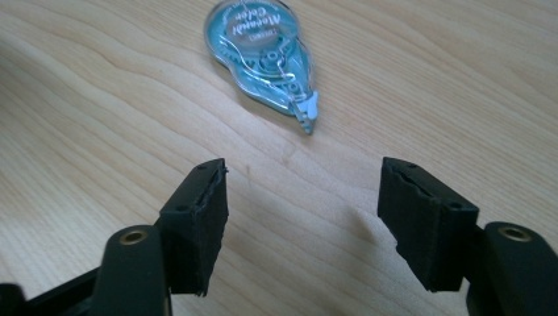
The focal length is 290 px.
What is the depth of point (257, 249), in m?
0.110
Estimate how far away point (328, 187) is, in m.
0.123
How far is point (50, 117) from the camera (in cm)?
13.7
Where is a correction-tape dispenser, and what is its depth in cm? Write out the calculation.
Pixel: (253, 40)
Edges: (240, 87), (300, 40)
Span in the image = sqrt((300 - 240)^2 + (87 - 40)^2) = 76 px
Physical span ≈ 3.9 cm
Distance = focal length * physical span / span in the image = 290 * 3.9 / 76 = 14.9 cm
